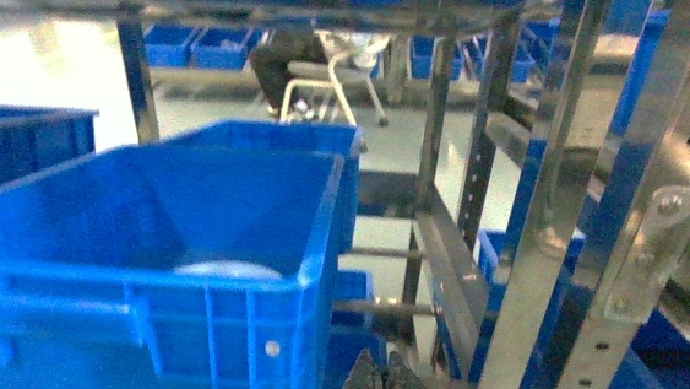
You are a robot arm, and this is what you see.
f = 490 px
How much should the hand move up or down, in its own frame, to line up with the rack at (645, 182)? Go 6.5 centimeters down.
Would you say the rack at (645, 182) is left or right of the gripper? Right, I think.
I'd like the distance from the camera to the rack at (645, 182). Close to 36.2 centimeters.
